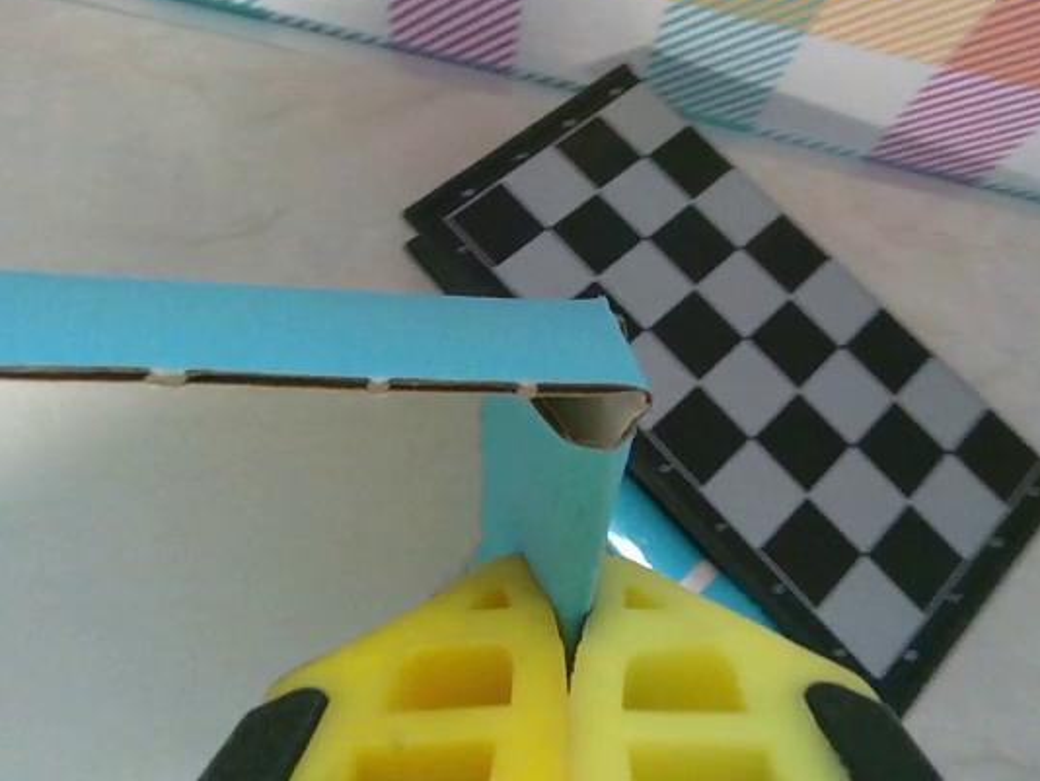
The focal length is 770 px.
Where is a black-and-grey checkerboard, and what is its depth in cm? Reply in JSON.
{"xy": [754, 372], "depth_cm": 41.6}
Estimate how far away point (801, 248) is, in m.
0.451
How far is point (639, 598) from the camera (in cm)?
8.0
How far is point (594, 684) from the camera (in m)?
0.064
